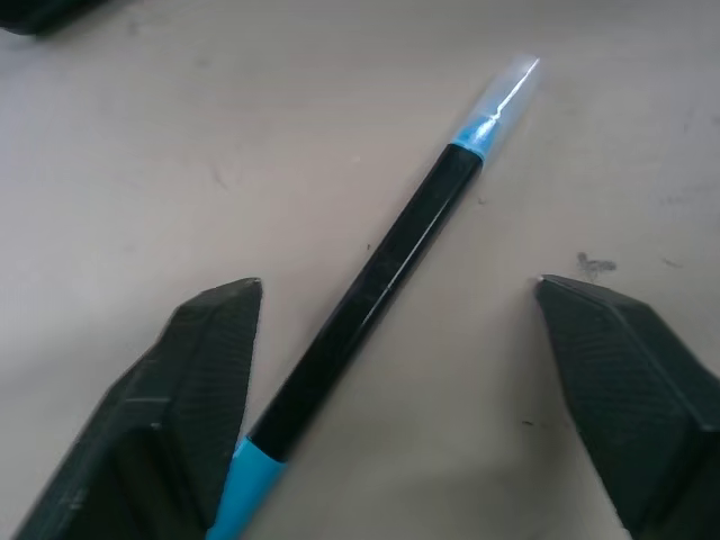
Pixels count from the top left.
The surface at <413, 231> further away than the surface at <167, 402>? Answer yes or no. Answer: Yes
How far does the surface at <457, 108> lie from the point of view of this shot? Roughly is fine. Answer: Around 4 inches
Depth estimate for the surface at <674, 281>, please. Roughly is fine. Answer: Around 4 inches
